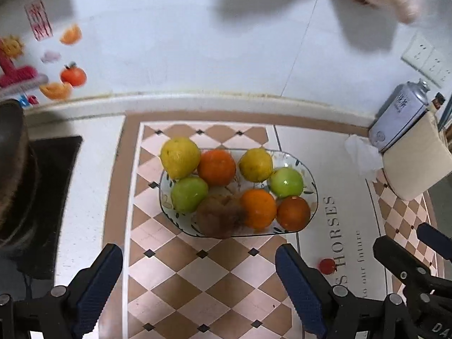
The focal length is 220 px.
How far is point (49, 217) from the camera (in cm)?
33.5
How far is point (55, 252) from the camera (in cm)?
31.1
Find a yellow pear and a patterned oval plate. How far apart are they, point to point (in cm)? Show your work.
Yellow pear: pixel (179, 156), depth ≈ 31.3 cm
Patterned oval plate: pixel (309, 188), depth ≈ 36.1 cm
Offset in the image plane ≈ 23.4 cm
Depth offset = 36.1 - 31.3 = 4.8 cm
Distance = √(offset in the image plane² + depth offset²) = √(23.4² + 4.8²) = 23.9 cm
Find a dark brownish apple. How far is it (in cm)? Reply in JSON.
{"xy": [219, 216], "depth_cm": 28.2}
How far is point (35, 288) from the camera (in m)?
0.275
